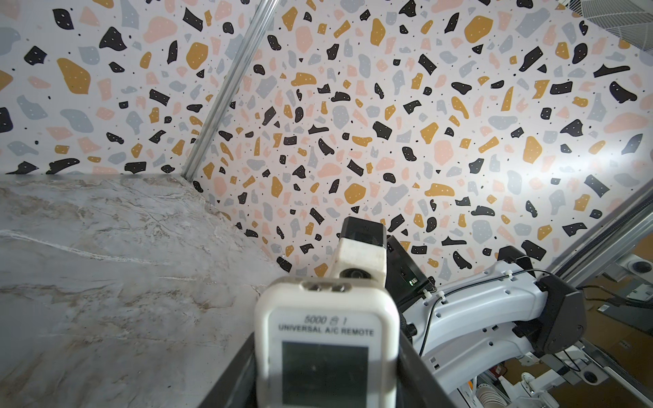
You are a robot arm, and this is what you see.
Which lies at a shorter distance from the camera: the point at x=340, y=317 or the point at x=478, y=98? point at x=340, y=317
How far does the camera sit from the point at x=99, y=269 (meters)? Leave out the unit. 0.375
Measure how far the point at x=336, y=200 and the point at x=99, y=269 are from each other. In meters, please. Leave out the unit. 0.546
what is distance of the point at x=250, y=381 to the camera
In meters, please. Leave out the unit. 0.077
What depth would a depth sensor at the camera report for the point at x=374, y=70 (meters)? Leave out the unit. 0.643
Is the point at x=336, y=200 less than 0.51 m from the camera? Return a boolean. False
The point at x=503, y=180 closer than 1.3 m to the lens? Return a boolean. True
